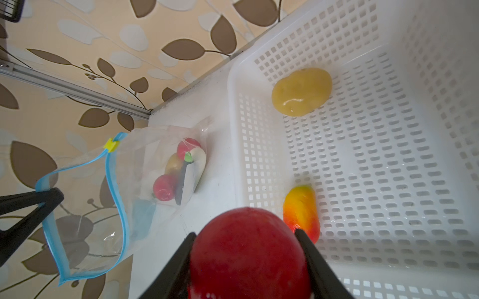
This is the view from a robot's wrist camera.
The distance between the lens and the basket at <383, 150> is 22cm.
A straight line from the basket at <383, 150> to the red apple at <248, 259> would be 24cm long.
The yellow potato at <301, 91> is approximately 6cm in width.
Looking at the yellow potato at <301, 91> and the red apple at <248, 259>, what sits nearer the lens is the red apple.
